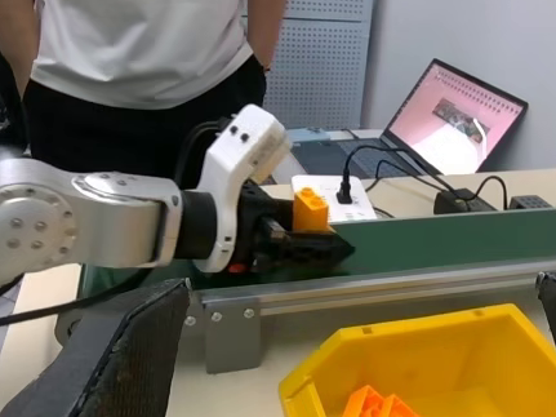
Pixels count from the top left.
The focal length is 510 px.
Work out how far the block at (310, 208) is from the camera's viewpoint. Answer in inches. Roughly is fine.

Roughly 15 inches.

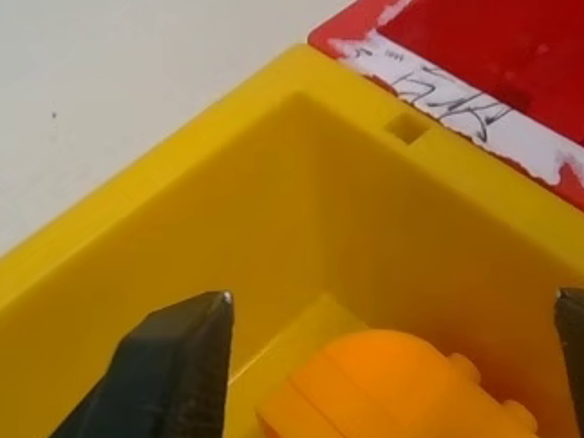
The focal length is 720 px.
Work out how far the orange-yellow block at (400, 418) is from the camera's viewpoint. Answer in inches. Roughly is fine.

Roughly 5 inches.

